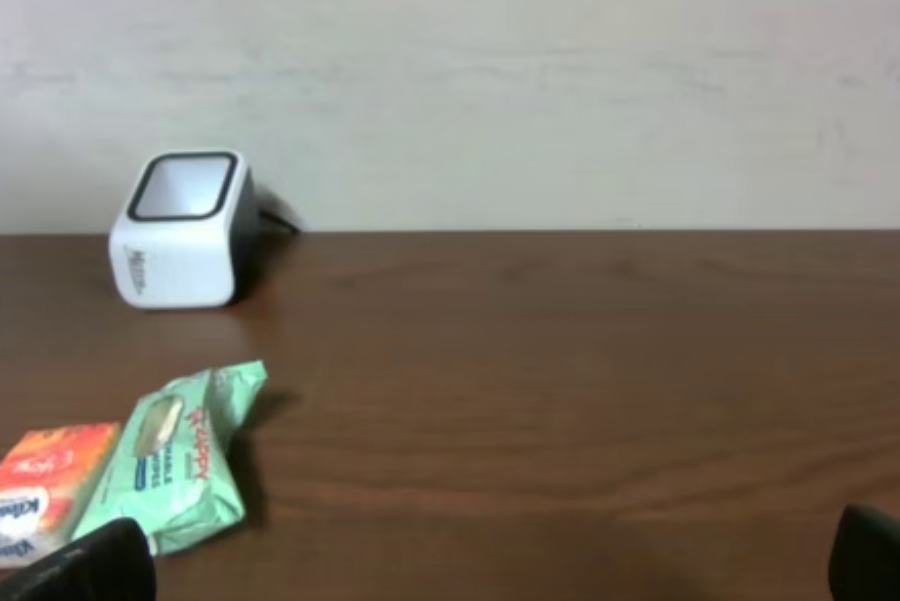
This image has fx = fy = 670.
1. Answer right or left: which side of the orange pack is the gripper on in the image?
Right
2. Holding the gripper in place, does the teal packet have to shift left to align with it horizontally?
Nope
